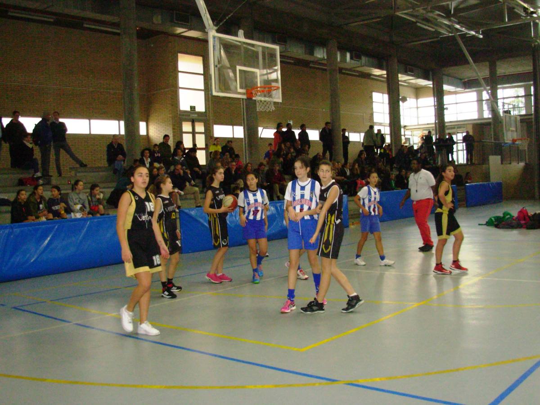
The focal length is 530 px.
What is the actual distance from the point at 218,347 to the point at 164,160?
12.7 metres

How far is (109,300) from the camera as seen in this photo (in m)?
7.87

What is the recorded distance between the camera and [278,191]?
18359 millimetres

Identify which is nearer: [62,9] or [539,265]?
[539,265]

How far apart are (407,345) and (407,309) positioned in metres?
1.46

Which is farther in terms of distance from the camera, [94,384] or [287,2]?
[287,2]

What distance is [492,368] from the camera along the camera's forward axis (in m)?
4.24

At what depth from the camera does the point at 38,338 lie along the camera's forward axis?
5.88 m

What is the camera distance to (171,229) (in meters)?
8.07

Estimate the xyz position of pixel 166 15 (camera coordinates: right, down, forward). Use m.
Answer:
(-3.76, -6.82, 19.27)

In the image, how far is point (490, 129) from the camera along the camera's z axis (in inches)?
1630

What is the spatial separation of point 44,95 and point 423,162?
57.6 ft

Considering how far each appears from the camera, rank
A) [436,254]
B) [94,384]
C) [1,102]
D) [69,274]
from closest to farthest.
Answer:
[94,384] < [436,254] < [69,274] < [1,102]

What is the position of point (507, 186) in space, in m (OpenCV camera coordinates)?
(13.67, -0.92, 30.52)

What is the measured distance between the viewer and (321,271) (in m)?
6.63

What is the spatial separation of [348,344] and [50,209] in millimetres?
9252

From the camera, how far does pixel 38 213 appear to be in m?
11.8

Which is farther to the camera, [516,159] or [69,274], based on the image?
[516,159]

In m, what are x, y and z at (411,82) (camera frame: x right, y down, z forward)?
(10.68, -9.08, 40.12)

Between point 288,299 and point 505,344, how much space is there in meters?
2.56

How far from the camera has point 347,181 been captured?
20.6 metres

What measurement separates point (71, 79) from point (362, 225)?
17230 mm

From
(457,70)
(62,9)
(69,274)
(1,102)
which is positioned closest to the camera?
(69,274)
